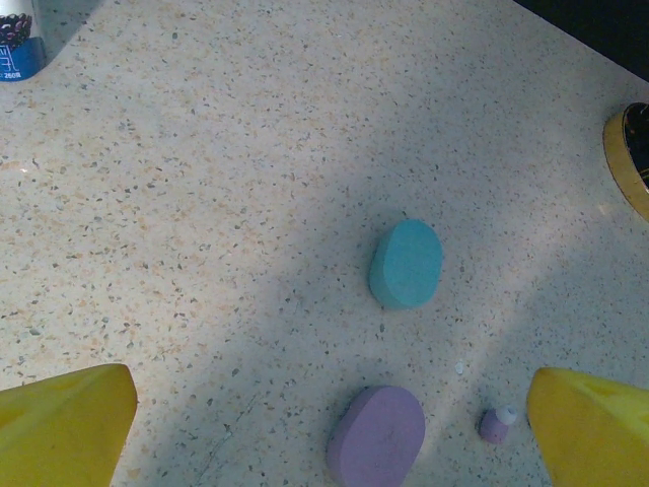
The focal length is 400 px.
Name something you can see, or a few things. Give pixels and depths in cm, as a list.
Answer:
- purple case (376,436): 20.2 cm
- tiny purple earbud (495,424): 24.7 cm
- teal case (407,264): 24.4 cm

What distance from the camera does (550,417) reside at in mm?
84

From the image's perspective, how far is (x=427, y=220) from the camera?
0.966 ft

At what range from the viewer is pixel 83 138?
0.708 ft

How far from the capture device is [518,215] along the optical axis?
337 mm

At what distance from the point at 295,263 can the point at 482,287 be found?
148 millimetres

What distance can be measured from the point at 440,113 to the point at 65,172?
0.922ft

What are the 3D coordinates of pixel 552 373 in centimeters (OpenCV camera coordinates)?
(4.9, 2.8, 8.4)

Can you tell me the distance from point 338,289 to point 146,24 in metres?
0.21

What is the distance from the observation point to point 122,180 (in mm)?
217

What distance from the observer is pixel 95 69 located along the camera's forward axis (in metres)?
0.23

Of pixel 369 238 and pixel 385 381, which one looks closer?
pixel 385 381

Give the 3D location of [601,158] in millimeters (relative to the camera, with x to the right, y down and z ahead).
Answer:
(297, -90, 419)

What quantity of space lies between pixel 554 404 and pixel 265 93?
9.88 inches

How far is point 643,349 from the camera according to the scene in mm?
348

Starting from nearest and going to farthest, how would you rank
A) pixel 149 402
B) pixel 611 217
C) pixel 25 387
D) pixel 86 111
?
pixel 25 387
pixel 149 402
pixel 86 111
pixel 611 217

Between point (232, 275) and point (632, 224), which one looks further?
point (632, 224)

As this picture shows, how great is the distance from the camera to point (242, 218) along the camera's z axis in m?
0.24
